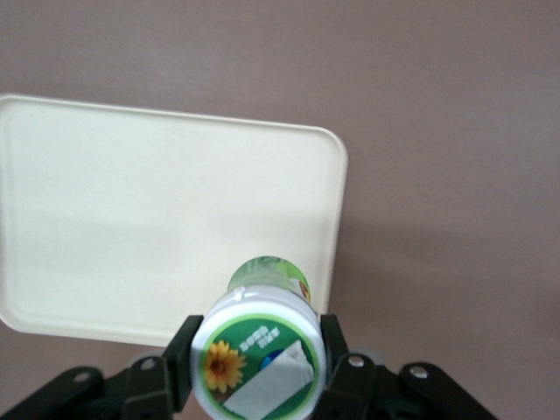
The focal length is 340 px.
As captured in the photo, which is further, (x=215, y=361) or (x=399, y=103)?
(x=399, y=103)

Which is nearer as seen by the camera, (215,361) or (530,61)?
(215,361)

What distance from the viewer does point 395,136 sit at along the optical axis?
36.1cm

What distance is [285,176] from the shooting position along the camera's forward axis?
1.205ft

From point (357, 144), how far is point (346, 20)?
12.6 cm

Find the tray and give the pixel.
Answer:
[148, 219]

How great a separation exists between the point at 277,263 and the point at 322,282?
210mm

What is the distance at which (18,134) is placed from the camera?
0.362m

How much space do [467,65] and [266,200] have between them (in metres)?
0.254

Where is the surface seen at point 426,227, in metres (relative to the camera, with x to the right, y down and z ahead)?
(0.161, 0.020, 0.379)

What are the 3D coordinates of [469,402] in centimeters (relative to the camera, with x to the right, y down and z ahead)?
(4.7, 4.9, 8.5)

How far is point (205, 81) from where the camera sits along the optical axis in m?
0.353

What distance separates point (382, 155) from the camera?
365mm

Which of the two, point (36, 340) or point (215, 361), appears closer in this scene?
point (215, 361)

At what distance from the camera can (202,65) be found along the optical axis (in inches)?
13.77

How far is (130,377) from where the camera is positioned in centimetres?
9.8

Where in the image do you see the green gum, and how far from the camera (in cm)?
(259, 350), 12.2 cm

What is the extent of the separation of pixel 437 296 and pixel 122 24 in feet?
1.496

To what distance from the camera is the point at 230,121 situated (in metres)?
0.358
